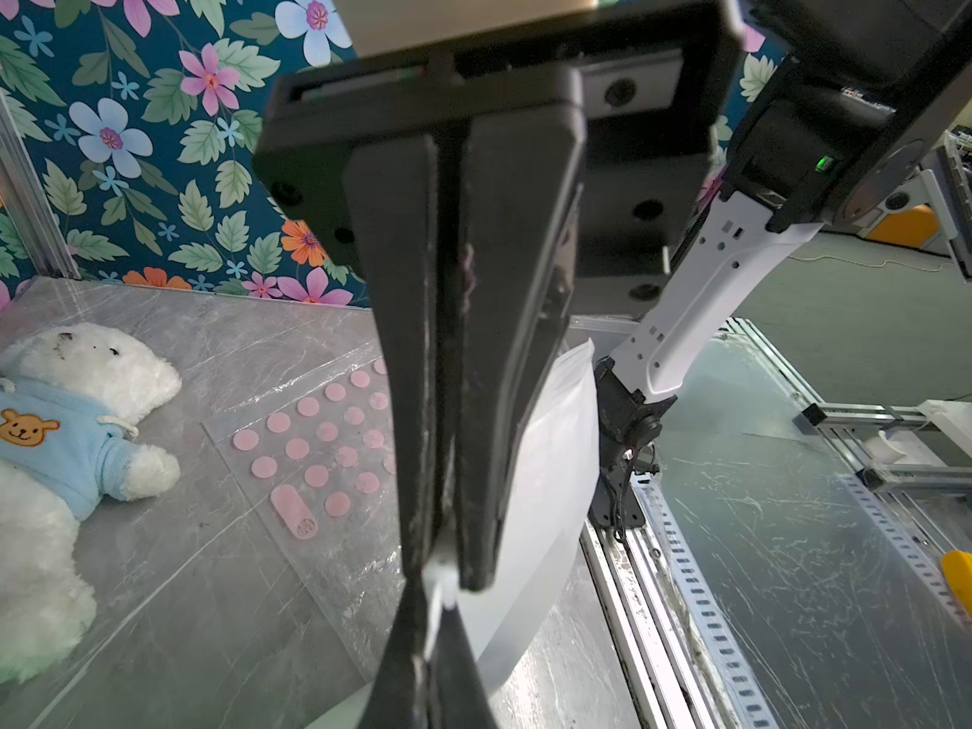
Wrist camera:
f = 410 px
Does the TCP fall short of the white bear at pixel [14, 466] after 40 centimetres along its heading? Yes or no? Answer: no
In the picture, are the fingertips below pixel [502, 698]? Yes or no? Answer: no
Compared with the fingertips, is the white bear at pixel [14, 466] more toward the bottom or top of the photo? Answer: top
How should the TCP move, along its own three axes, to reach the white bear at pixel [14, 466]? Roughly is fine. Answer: 33 centimetres left, then 13 centimetres down, then 19 centimetres forward
